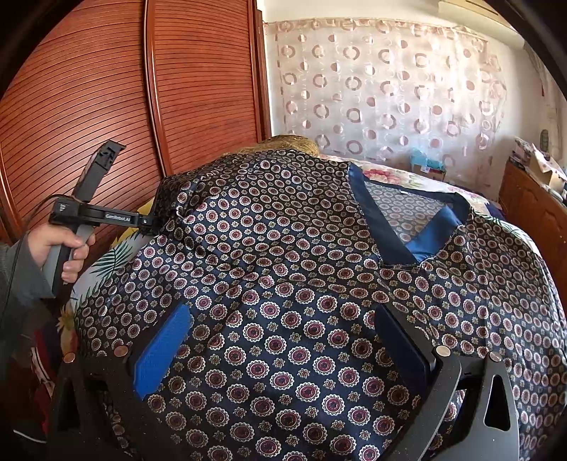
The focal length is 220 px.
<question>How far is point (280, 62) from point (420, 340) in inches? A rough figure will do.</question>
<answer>The Euclidean distance from point (280, 62) to point (420, 340) measures 97 in.</answer>
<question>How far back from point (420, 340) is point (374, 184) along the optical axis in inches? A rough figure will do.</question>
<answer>How much farther point (374, 184) is than point (420, 340) from the camera: 12 in.</answer>
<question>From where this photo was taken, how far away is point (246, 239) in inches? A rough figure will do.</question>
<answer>The photo places point (246, 239) at a depth of 10 in.</answer>
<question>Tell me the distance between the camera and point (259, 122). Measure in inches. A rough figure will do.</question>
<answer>Point (259, 122) lies at roughly 48 in from the camera.</answer>
